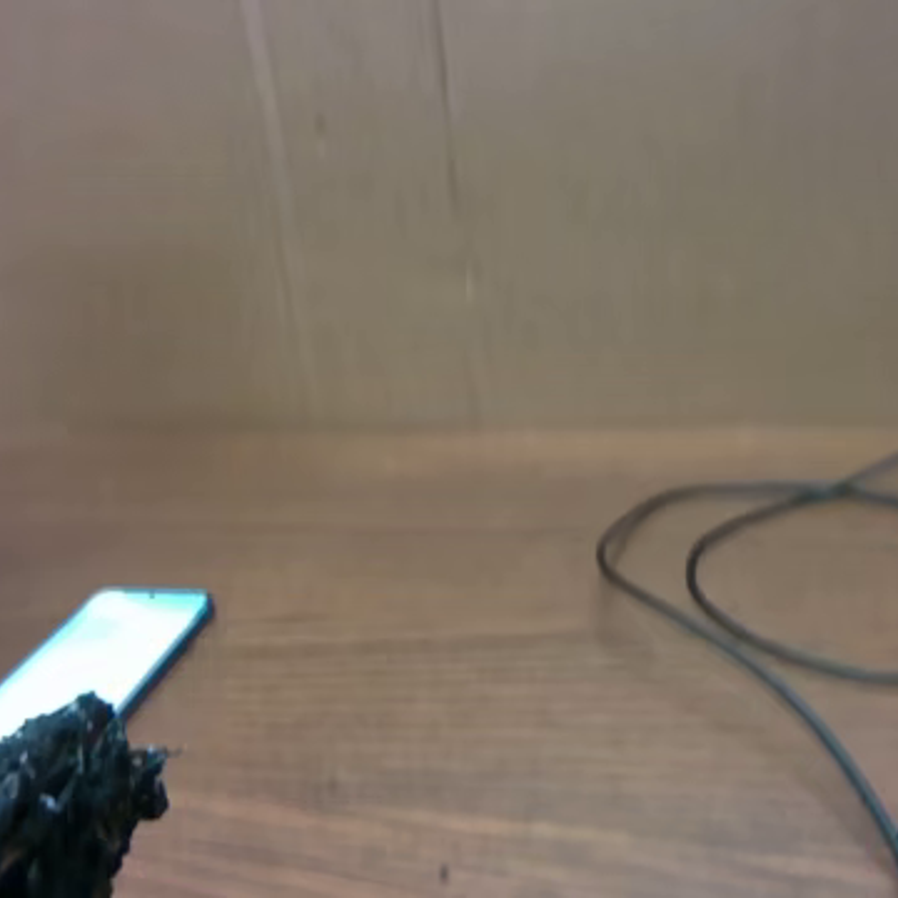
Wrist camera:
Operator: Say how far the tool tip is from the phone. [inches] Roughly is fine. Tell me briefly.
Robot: 16 inches away.
